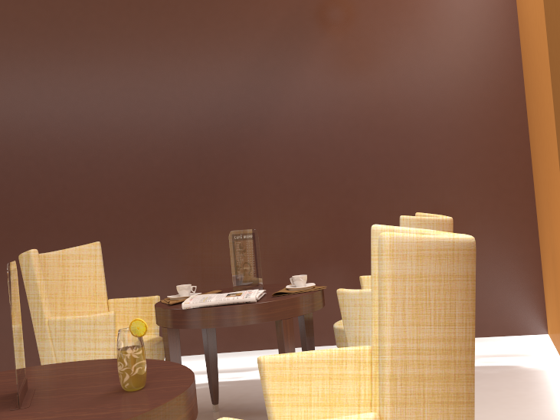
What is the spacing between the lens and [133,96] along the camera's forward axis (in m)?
5.15

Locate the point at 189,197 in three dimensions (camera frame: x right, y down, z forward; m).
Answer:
(-0.67, -0.09, 5.10)

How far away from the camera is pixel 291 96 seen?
497cm

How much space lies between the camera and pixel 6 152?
204 inches

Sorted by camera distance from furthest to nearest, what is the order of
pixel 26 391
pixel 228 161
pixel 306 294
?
pixel 228 161
pixel 306 294
pixel 26 391

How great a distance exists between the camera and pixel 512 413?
3.28 meters

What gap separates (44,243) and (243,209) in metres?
1.51

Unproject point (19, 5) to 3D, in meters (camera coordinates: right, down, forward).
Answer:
(-1.94, -1.53, 5.19)

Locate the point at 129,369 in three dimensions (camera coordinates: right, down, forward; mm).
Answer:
(-356, 378, 1644)

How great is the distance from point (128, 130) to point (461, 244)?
4.14 meters

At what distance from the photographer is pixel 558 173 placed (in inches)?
124

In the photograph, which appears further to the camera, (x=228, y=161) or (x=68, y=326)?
(x=228, y=161)

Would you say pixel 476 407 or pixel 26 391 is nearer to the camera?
pixel 26 391

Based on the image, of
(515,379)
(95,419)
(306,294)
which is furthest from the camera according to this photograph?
(515,379)

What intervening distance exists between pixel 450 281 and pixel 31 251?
2.58 m

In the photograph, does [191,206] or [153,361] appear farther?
[191,206]

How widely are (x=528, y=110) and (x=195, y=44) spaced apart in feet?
8.01

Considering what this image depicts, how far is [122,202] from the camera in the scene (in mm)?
5157

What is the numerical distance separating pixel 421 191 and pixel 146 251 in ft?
6.82

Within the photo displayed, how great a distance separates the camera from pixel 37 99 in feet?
17.0

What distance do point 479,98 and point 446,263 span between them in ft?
11.8

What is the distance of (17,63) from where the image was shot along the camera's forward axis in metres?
5.19

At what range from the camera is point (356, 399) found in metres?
1.89
